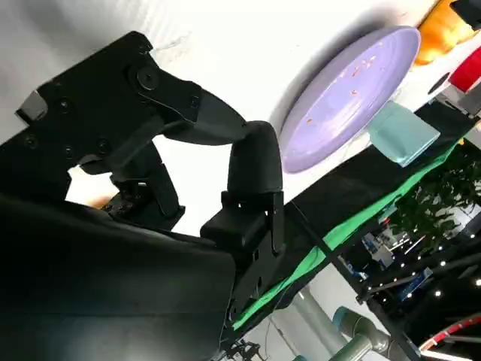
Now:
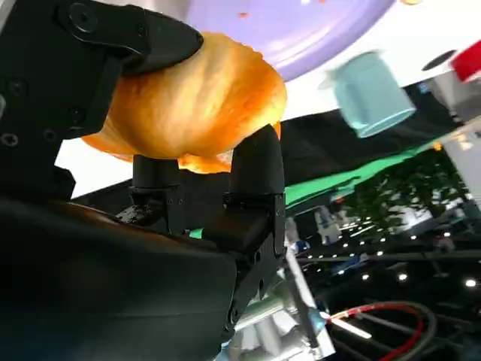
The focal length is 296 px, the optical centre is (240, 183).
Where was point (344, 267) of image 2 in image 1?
[411, 289]
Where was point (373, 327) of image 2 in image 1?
[469, 350]
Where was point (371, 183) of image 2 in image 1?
[408, 194]
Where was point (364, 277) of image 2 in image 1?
[437, 295]
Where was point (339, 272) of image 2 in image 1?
[407, 296]
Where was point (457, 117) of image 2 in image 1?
[470, 114]
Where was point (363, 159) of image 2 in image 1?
[400, 178]
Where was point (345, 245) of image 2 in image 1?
[402, 265]
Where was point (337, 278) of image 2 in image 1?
[407, 303]
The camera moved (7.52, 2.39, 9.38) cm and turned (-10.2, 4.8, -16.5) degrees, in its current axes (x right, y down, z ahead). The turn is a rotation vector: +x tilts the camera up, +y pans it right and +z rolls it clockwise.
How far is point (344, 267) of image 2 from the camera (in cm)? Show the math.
Same point in image 1: (411, 289)
Lens distortion: small
With the camera's turn undone = (411, 289) rotated by (10.2, -4.8, 16.5) degrees = (345, 266)
Parallax in x = 345 - 344 = 1 px, too small to triangulate
Depth ≈ 499.1 cm
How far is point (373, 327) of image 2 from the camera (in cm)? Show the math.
Same point in image 1: (469, 350)
Lens distortion: small
With the camera's turn undone = (469, 350) rotated by (10.2, -4.8, 16.5) degrees = (373, 326)
Parallax in y = 326 - 327 = -1 px, too small to triangulate
Depth ≈ 438.5 cm
